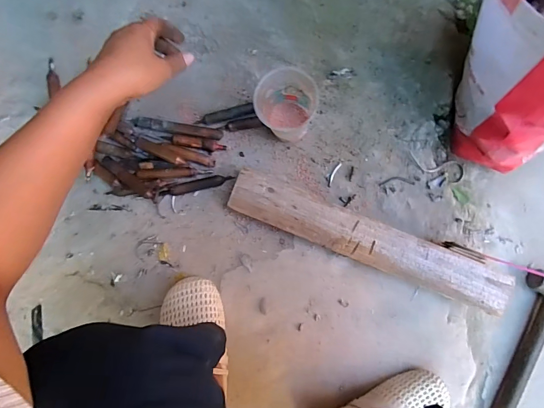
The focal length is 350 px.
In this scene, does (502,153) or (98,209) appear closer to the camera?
(502,153)

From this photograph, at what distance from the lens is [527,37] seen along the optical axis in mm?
382

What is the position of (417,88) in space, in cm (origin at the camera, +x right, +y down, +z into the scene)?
(25.1, -19.9, 60.7)

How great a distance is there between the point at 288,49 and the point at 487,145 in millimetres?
362

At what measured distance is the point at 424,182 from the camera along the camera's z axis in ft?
1.984

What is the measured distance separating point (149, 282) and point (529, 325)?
679 millimetres

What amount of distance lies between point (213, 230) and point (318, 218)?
0.187 metres

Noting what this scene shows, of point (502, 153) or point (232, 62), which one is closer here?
point (502, 153)

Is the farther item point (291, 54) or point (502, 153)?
point (291, 54)

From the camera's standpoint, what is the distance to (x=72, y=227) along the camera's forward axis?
1.970 feet

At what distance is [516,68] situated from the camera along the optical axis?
0.416 metres

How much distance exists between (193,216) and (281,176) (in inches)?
6.60

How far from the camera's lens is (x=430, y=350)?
0.603m

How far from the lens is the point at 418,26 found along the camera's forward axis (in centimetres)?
60.5

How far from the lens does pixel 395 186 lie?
0.601 meters

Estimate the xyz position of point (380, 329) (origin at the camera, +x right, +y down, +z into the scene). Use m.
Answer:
(0.185, 0.214, 0.596)

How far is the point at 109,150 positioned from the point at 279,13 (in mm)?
370

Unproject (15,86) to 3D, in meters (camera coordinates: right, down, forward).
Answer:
(-0.430, -0.197, 0.593)

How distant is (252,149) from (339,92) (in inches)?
7.10

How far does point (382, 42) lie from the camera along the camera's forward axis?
1.994 ft

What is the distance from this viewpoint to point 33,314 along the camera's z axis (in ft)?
1.964
